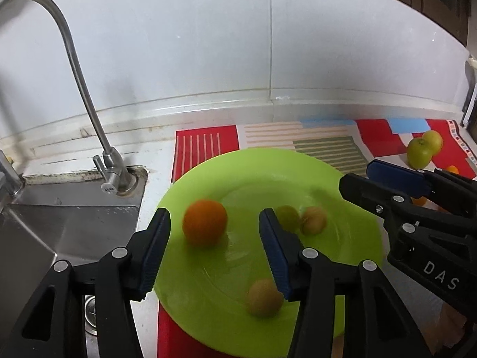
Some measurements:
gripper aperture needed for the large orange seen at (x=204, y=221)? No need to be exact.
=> Approximately 4 cm
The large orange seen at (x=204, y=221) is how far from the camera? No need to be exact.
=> Approximately 16 cm
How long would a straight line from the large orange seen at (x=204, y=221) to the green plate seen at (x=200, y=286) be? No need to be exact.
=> Approximately 5 cm
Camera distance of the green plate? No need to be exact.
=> Approximately 15 cm
